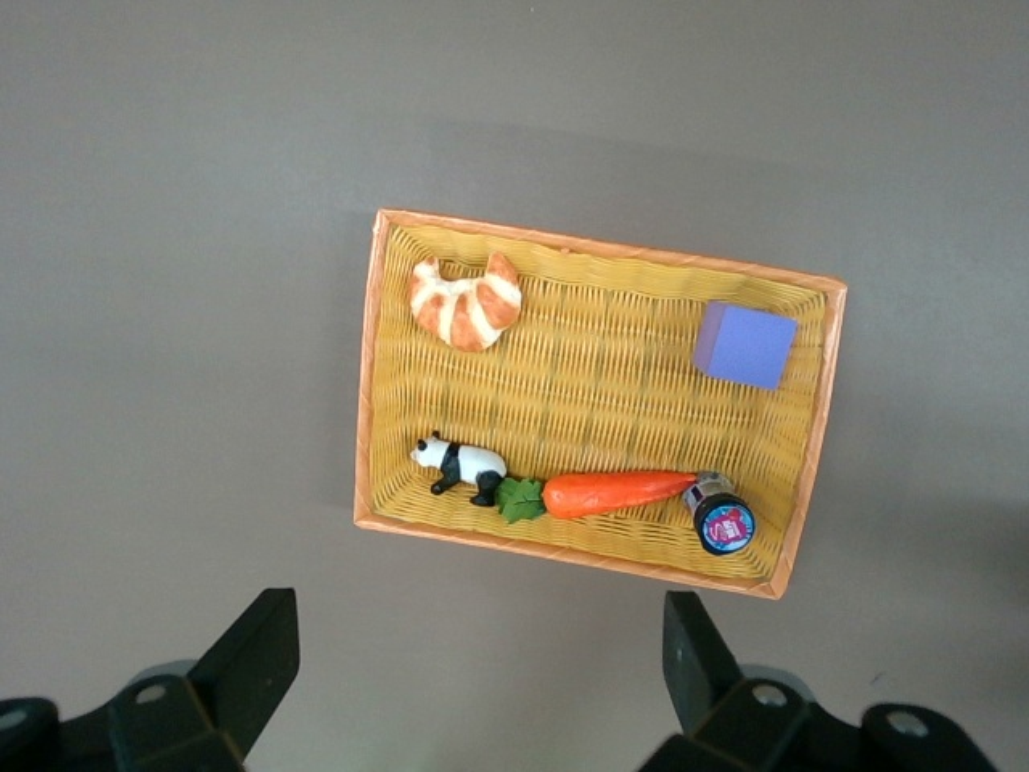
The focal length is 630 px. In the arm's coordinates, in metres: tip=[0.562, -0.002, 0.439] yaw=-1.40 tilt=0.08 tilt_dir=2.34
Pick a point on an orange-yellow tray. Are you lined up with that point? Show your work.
Orange-yellow tray: at (365, 402)
Where the gripper would land: (540, 396)
Offset right in the image ≈ -0.151 m
Offset up in the image ≈ 0.005 m
Image right, in the arm's axes = (cos(yaw), sin(yaw)) = (cos(-1.40), sin(-1.40)) = (0.170, -0.985)
Image up, in the arm's axes = (-sin(yaw), cos(yaw)) = (0.985, 0.170)
Move = offset right · image right + offset up · image up = -0.151 · (0.170, -0.985) + 0.005 · (0.985, 0.170) = (-0.021, 0.150) m
Target = tip + move = (0.562, -0.002) + (-0.021, 0.150) = (0.541, 0.148) m
Distance to move = √((-0.021)² + 0.150²) = 0.151 m
Lined up (within 0.02 m)? 0.151 ≥ 0.02, so no
